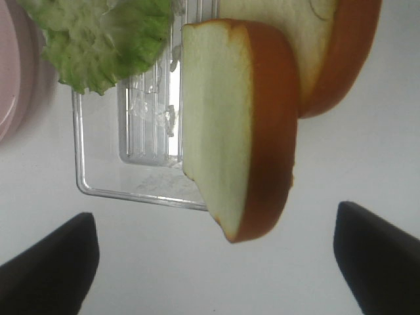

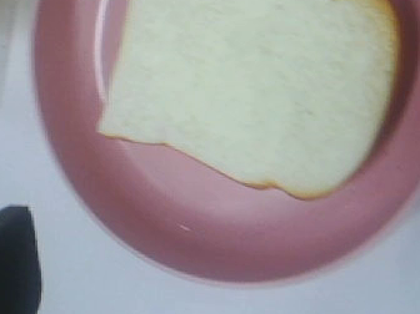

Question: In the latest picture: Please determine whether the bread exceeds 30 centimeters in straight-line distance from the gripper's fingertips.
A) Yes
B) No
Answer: B)

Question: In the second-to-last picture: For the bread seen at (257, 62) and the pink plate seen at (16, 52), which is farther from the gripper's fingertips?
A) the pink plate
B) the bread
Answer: A)

